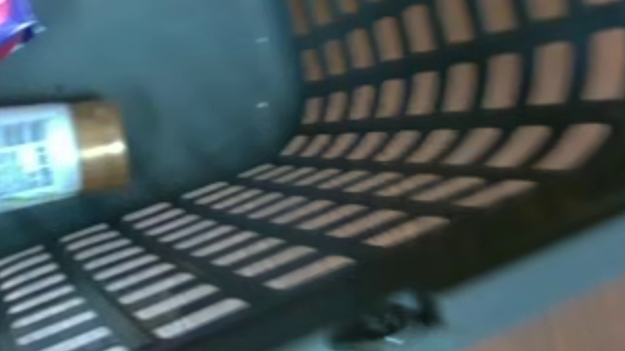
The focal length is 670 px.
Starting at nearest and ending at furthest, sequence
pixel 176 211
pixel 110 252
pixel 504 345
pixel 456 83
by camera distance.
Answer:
pixel 110 252 → pixel 456 83 → pixel 176 211 → pixel 504 345

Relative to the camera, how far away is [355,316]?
0.166m

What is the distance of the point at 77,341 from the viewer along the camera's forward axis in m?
0.189

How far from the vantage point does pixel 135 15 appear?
38.7 centimetres

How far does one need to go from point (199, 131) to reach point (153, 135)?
0.028m

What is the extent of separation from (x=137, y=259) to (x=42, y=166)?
8.5 centimetres

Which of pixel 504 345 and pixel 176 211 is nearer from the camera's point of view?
pixel 176 211

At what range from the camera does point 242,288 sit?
203 mm

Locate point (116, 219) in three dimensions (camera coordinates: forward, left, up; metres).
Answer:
(0.354, 0.107, -0.024)

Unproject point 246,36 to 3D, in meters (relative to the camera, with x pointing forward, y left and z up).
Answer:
(0.418, 0.042, 0.086)

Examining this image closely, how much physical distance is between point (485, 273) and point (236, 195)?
7.25 inches

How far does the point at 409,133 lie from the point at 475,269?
0.513 ft

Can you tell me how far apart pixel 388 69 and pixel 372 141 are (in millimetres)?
40

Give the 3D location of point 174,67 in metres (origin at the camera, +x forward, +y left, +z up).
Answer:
(0.397, 0.084, 0.065)

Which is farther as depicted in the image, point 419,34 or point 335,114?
point 335,114

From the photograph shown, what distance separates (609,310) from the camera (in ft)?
1.956

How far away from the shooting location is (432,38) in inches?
12.92

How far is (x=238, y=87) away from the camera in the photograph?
0.415 meters

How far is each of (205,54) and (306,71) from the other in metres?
0.062

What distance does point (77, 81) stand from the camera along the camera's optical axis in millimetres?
369

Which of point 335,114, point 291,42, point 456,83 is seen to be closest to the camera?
point 456,83

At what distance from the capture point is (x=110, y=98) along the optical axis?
1.238 ft

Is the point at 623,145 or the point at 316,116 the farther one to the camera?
the point at 316,116
